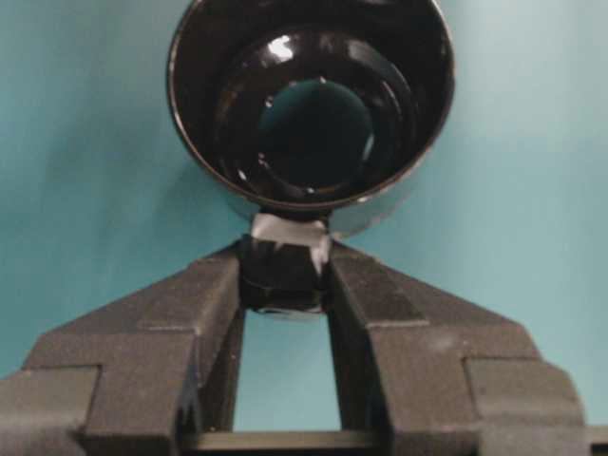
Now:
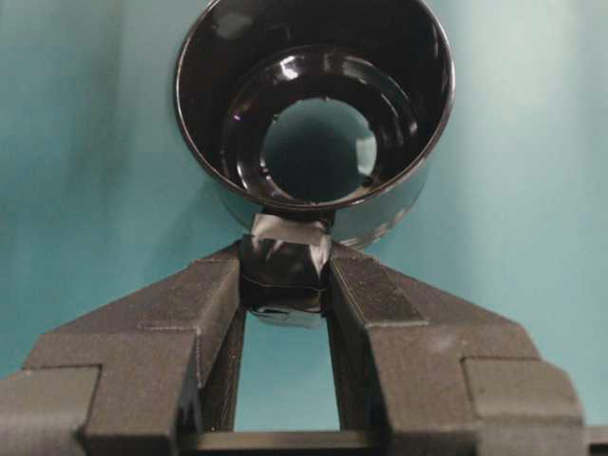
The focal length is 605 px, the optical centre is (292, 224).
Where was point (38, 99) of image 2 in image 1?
out of view
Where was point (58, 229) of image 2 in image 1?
out of view
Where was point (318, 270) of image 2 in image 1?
moved
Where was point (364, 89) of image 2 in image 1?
moved
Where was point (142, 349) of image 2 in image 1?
on the gripper
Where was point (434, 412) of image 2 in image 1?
on the gripper
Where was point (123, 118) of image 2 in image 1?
out of view
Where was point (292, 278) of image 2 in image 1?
moved
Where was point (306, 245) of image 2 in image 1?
moved
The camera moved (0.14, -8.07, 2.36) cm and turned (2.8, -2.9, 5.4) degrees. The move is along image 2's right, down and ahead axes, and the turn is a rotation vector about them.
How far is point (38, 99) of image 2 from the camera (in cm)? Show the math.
In image 1: out of view, so can't triangulate
Estimated depth ~ 23.0 cm
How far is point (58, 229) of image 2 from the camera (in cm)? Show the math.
In image 1: out of view, so can't triangulate
Estimated depth ~ 21.6 cm
